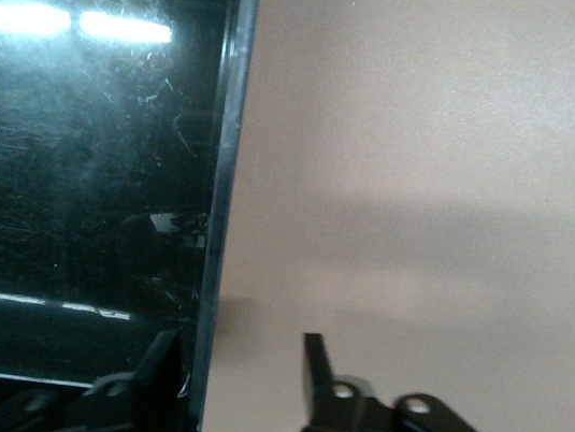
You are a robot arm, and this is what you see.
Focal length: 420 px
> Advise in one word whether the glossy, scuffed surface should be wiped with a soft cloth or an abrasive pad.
Soft
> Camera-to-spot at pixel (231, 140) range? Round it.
0.11m or so.
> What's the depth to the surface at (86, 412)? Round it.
0.11m.
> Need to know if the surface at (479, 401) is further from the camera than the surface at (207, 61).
Yep.
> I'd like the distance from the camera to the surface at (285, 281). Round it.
Depth: 0.20m.
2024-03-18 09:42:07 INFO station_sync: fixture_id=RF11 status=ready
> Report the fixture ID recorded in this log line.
RF11
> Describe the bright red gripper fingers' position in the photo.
The gripper fingers are black, at the bottom.
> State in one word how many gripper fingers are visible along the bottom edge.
Two
